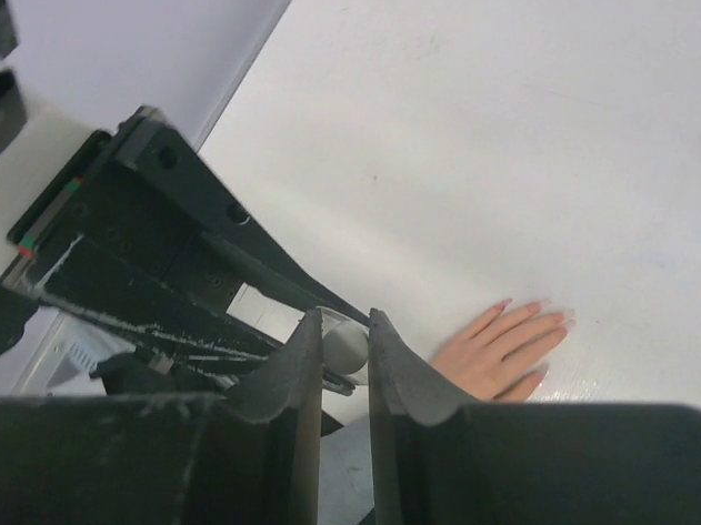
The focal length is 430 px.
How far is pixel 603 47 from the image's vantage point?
48.8cm

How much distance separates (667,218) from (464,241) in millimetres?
194

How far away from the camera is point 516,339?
419mm

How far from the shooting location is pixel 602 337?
41.1cm

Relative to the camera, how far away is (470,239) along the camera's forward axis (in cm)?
48.4

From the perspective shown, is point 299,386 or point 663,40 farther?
point 663,40

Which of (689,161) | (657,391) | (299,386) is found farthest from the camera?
(689,161)

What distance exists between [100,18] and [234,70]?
0.759 feet

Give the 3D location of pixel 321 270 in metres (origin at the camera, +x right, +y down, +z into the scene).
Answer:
(-0.036, 0.010, 0.539)

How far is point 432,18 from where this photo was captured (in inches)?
22.92

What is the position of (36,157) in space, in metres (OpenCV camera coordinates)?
(-0.100, -0.034, 0.137)

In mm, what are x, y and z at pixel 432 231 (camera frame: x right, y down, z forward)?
(95, -36, 501)

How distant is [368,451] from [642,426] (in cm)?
40.1

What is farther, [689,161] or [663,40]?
[663,40]

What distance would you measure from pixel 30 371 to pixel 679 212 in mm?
887

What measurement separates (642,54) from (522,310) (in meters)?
0.313

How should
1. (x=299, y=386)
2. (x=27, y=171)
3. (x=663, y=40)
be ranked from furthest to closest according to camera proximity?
1. (x=663, y=40)
2. (x=27, y=171)
3. (x=299, y=386)

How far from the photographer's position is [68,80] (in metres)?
0.555

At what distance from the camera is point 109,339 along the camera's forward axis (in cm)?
63.3

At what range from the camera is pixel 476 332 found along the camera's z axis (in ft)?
1.434

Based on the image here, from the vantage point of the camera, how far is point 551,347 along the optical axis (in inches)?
16.25

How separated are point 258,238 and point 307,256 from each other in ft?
1.239

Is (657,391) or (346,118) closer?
(657,391)
